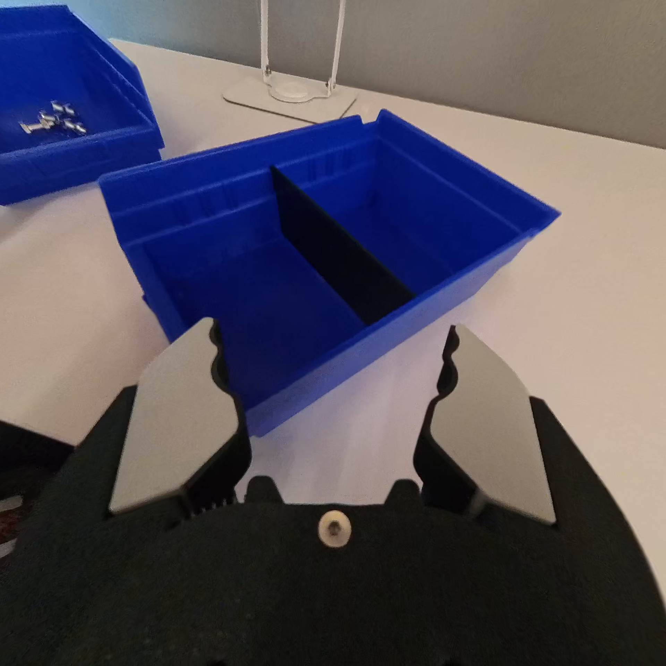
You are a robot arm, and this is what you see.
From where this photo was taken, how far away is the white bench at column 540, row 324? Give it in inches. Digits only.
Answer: 11.4
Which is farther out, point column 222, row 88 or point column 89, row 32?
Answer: point column 222, row 88
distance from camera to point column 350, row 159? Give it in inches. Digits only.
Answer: 12.1
